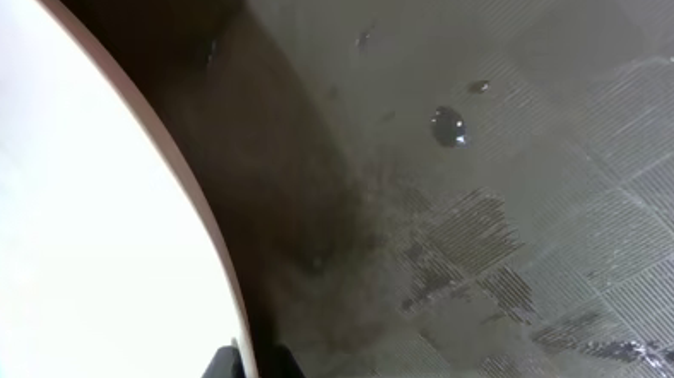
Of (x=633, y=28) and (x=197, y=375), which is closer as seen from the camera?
(x=633, y=28)

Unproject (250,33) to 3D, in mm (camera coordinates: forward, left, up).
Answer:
(78, 12, 22)

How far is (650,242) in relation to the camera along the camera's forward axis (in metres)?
0.08

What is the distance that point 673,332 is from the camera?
0.292 ft

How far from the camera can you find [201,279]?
0.299 ft

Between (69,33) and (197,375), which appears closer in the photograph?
(69,33)

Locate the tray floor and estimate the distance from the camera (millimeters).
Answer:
[567, 206], 83 millimeters

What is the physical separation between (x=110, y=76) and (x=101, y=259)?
0.111 ft

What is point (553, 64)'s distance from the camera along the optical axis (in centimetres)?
7.6

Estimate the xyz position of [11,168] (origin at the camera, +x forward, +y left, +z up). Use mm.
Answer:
(89, 57, 3)

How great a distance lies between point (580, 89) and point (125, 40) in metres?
0.06

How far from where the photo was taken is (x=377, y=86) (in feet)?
0.26

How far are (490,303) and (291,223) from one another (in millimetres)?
33

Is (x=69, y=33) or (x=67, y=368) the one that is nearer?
(x=69, y=33)

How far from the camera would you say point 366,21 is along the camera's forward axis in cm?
7.6

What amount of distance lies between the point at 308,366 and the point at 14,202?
0.198 ft

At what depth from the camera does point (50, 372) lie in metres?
0.11

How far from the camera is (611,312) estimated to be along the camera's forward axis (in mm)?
89
